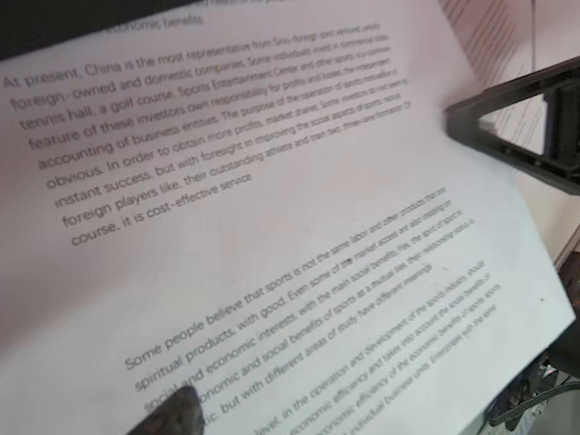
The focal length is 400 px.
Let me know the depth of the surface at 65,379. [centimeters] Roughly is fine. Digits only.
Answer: 16
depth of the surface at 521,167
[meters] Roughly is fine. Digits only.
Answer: 0.18
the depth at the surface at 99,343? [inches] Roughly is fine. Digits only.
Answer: 6
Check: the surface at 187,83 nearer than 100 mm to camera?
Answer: No.
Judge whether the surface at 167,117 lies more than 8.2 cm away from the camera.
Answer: Yes.
